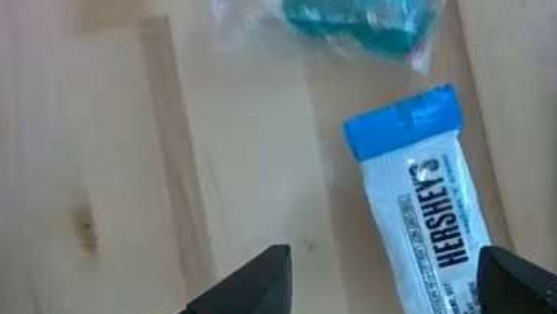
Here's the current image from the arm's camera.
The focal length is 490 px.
To move the blue-and-white bar away from the middle of the image, do I slide it right or left? -> Right
In the picture, is moving to the blue-and-white bar from the centre a move away from or towards the left edge? -> Away from
